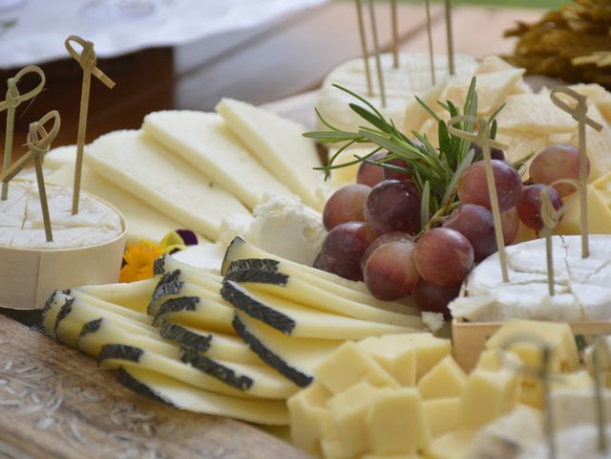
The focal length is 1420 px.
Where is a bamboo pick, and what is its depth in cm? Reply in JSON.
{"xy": [98, 74], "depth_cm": 69.2}
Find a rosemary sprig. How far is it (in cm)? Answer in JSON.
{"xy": [414, 151], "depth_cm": 66.5}
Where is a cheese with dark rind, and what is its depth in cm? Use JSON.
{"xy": [301, 316], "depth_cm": 61.9}
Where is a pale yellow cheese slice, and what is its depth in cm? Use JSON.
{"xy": [161, 181], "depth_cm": 83.3}
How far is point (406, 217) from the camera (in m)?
0.66
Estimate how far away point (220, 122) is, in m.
0.90
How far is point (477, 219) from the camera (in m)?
0.64
